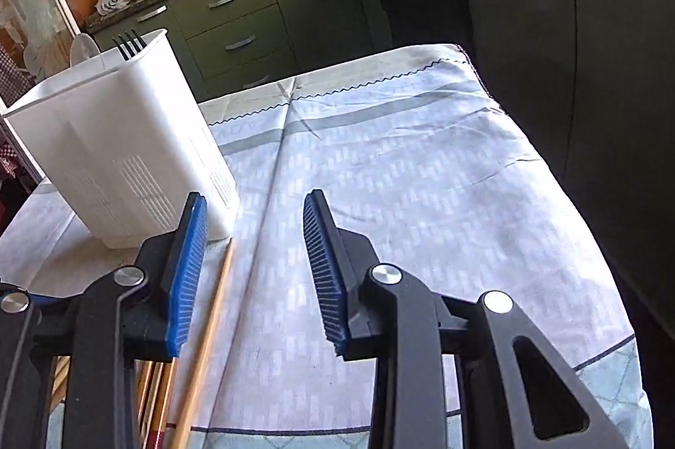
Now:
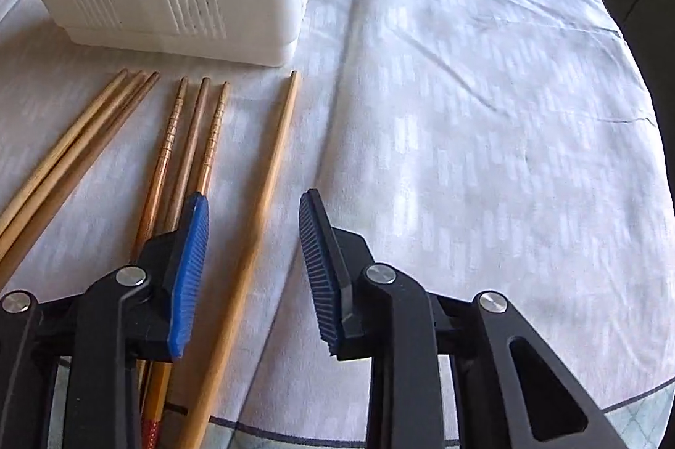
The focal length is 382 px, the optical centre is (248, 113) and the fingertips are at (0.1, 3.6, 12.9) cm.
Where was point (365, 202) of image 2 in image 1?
[269, 297]
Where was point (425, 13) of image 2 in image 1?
[315, 177]
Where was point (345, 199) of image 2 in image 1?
[257, 298]
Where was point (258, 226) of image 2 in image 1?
[213, 321]
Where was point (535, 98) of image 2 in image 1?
[399, 199]
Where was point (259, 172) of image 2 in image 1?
[212, 297]
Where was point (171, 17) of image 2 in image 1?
[155, 223]
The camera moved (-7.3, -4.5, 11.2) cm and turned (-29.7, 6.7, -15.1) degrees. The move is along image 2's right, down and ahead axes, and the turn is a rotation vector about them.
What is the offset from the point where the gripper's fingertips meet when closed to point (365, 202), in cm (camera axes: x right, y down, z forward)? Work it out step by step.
Same point in image 1: (269, 297)
Lens distortion: large, but it has little effect on this depth
Corrected for the turn = (269, 297) rotated by (29.7, -6.7, 15.1) degrees = (205, 82)
Parallax in x = 205 - 365 = -160 px
Pixels from centre = 205 - 248 = -43 px
Depth = (focal length · move right - pixels from centre · move ahead) / parallax = (382 · (-7.3) - (-43) · 11.2) / (-160) = (-2788.6 - (-481.6)) / (-160) = -2307 / (-160) = 14.4 cm
Right of the camera ≈ 4.7 cm
Down from the camera ≈ 3.5 cm
Offset = (right, down, depth) - fingertips = (4.7, 3.5, 14.4) - (0.1, 3.6, 12.9) = (4.6, -0.1, 1.5) cm
Between the fingers? maybe
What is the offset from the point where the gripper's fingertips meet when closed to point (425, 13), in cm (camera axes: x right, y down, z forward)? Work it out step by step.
Same point in image 1: (315, 177)
Lens distortion: too large to triangulate
Depth ≈ 19.2 cm
Right of the camera ≈ 9.9 cm
Down from the camera ≈ -5.6 cm
Offset = (right, down, depth) - fingertips = (9.9, -5.6, 19.2) - (0.1, 3.6, 12.9) = (9.8, -9.2, 6.3) cm
Between the fingers? no
